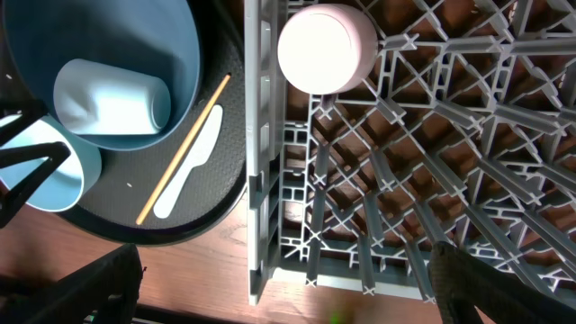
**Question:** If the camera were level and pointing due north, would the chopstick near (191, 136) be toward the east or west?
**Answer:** west

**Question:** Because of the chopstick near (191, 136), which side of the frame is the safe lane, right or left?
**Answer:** right

